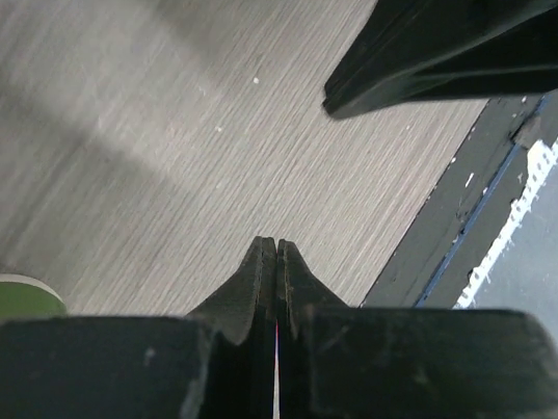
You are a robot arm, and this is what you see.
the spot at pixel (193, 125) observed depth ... 21.8 cm.
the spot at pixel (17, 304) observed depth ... 16.5 cm.
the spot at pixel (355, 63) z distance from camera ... 13.1 cm.
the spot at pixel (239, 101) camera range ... 22.7 cm.
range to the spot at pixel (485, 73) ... 12.0 cm.
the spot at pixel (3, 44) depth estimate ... 17.0 cm.
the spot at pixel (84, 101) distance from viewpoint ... 19.1 cm.
